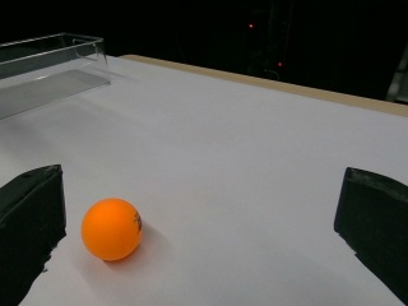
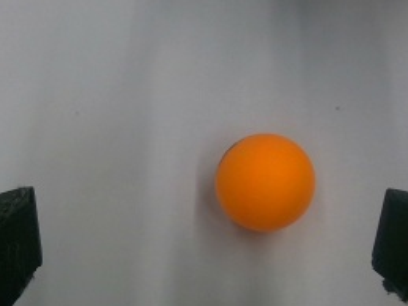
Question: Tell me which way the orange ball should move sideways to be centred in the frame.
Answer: Left

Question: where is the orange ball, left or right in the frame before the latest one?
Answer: Left

